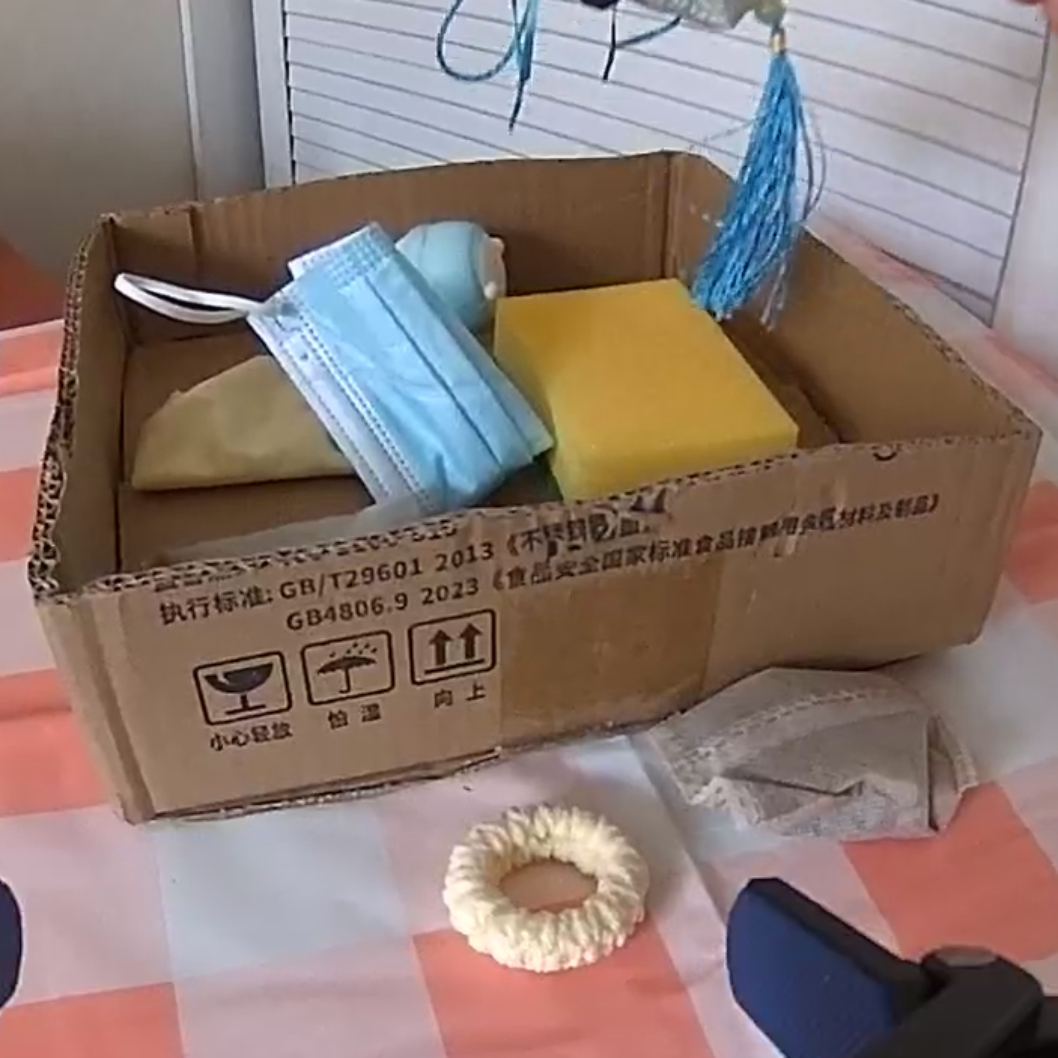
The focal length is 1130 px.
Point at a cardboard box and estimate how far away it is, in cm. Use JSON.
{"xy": [282, 674], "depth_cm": 24.5}
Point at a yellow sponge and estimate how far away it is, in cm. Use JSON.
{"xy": [641, 389], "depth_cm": 32.4}
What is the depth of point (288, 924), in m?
0.250
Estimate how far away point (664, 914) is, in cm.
24.5
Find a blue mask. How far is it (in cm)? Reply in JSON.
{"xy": [399, 383], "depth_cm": 31.1}
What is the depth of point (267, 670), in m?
0.243
